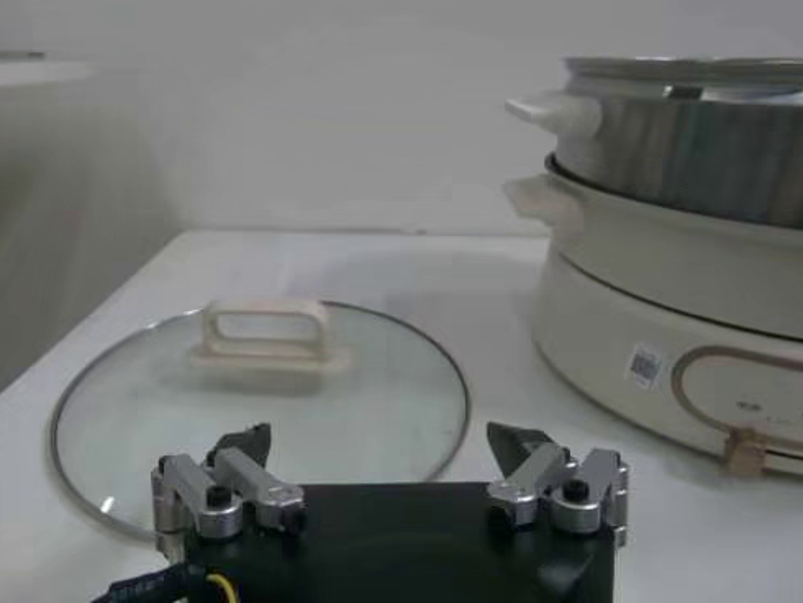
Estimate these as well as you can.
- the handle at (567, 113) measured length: 0.062 m.
